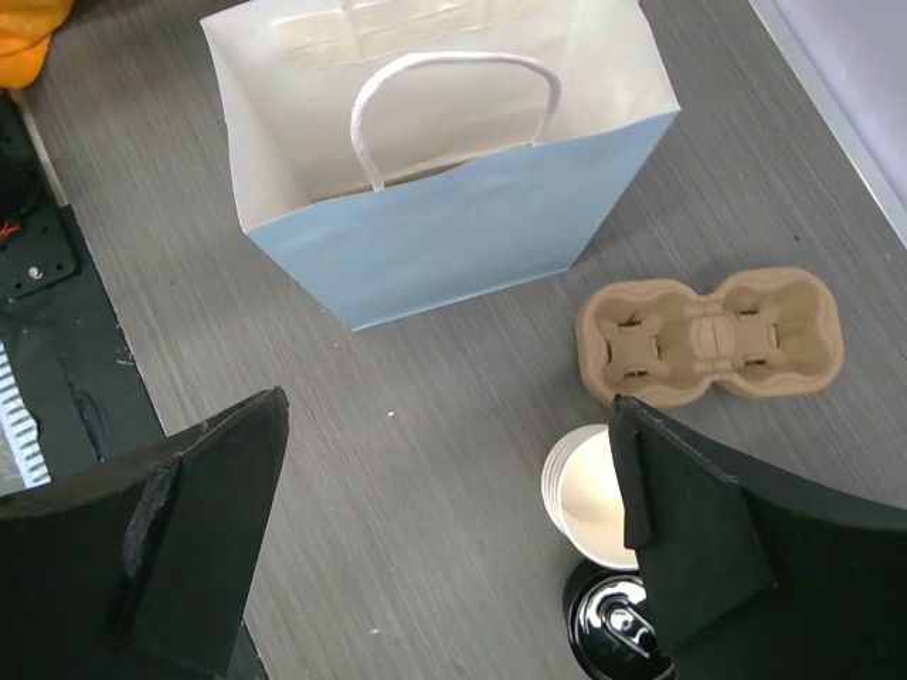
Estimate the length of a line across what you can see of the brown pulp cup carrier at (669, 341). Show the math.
Physical size ≈ 21.8 cm
Endpoints: (578, 350), (839, 326)
Size in pixels = √((839 − 578)² + (350 − 326)²) = 262 px
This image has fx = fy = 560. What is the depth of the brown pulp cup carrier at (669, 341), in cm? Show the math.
Distance from the camera = focal length × physical size ÷ size in pixels = 560 × 21.8 ÷ 262 = 46.6 cm
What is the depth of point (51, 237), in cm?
51.4
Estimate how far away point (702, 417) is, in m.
0.504
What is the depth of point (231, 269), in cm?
52.0
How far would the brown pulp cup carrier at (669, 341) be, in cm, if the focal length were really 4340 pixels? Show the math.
Distance from the camera = focal length × physical size ÷ size in pixels = 4340 × 21.8 ÷ 262 = 361.1 cm
